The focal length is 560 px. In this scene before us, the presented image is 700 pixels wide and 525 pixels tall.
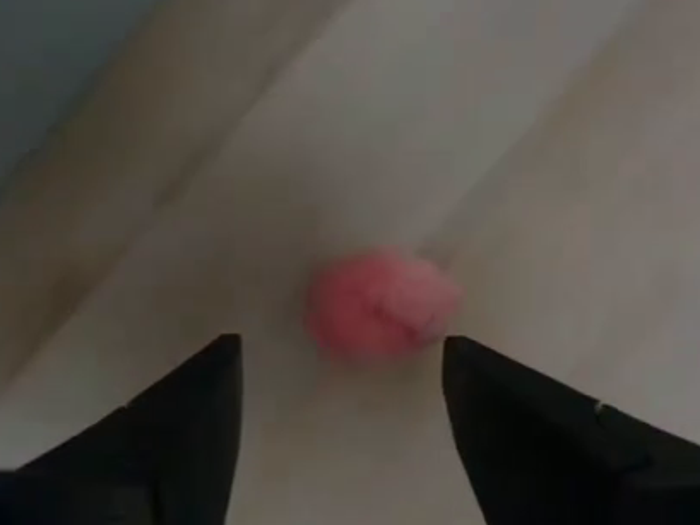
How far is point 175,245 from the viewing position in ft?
0.361

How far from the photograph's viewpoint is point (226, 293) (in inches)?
4.47

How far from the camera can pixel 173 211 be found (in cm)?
10.9

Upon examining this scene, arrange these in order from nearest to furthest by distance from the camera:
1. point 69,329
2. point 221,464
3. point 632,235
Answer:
point 221,464, point 69,329, point 632,235

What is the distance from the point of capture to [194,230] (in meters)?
0.111

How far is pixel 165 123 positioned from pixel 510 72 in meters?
0.072

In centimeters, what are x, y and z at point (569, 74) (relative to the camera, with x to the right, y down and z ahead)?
(4.6, -4.0, 12.2)

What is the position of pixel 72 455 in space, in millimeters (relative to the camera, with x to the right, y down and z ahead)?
(-31, 22, 58)

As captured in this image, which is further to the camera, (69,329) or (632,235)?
(632,235)

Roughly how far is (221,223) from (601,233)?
3.28 inches

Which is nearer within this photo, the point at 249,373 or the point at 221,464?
the point at 221,464

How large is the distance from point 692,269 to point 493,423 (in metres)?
0.077

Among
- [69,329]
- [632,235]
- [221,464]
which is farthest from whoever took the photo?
[632,235]

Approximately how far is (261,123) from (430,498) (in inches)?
3.61

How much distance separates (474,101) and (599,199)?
3.6 cm

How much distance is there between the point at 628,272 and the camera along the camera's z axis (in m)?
0.131

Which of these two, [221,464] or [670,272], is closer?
[221,464]

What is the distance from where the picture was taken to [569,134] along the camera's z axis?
124 millimetres

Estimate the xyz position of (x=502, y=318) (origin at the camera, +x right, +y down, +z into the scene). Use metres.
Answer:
(0.033, 0.013, 0.126)

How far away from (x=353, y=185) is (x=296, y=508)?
0.073m

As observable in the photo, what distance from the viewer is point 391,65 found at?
0.375 ft

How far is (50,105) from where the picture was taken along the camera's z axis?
0.099 meters

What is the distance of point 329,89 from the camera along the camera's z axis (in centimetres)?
11.3
